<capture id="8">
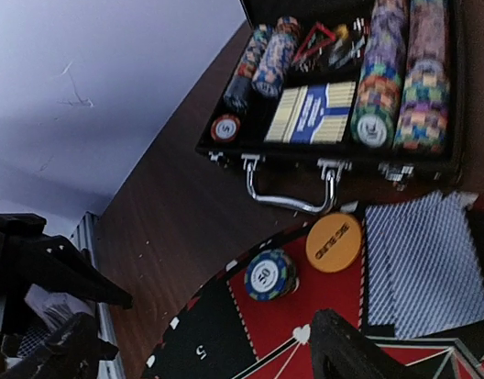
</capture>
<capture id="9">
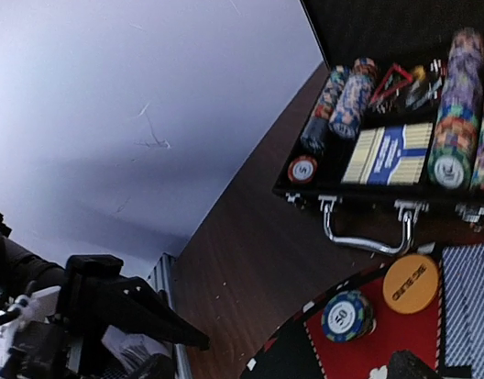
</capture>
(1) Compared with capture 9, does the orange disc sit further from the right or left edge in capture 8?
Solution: right
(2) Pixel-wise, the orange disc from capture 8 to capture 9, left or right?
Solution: right
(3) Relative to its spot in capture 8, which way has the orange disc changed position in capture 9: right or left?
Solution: right
